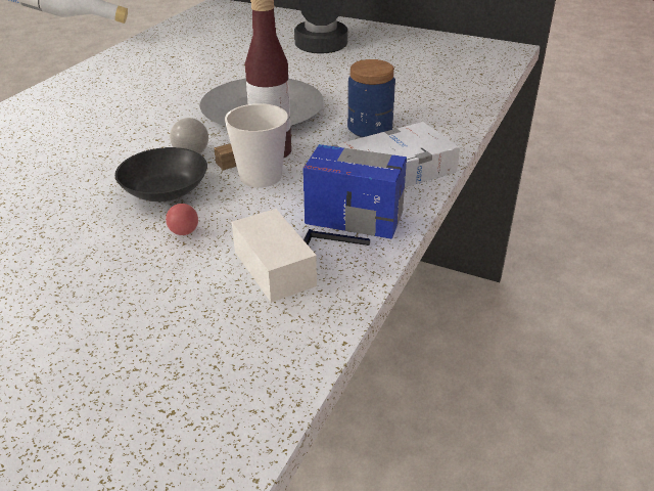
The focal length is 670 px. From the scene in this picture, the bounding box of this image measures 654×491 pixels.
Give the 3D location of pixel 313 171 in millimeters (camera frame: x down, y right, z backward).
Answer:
(-89, -17, -804)

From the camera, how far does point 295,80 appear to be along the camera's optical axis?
3.872 feet

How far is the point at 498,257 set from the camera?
168.4 cm

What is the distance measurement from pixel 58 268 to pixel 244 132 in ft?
0.93

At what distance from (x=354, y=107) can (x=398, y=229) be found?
261mm

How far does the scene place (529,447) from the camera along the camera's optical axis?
1.32m

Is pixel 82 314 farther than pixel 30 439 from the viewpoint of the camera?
Yes

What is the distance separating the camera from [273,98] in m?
0.93

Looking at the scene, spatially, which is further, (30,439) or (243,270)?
(243,270)

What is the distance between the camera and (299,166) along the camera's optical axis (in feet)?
3.19

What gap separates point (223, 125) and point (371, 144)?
9.91 inches

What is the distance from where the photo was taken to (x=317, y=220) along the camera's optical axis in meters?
0.85

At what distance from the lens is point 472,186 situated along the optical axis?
1.60 metres

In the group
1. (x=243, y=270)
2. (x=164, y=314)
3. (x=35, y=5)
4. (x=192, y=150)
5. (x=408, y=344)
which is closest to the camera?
(x=164, y=314)

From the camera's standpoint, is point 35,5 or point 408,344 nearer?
point 35,5

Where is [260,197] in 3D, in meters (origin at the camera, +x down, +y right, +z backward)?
(-0.065, -0.091, -0.906)

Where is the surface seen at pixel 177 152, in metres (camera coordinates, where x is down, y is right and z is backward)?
(-0.132, -0.214, -0.952)

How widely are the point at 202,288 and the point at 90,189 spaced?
284 mm

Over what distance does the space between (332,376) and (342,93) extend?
659mm

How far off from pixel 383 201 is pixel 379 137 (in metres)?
0.19

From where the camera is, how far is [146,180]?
0.94 metres

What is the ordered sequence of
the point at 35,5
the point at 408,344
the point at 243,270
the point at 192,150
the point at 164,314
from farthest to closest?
the point at 408,344 > the point at 35,5 > the point at 192,150 > the point at 243,270 > the point at 164,314

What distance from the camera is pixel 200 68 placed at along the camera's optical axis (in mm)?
1273
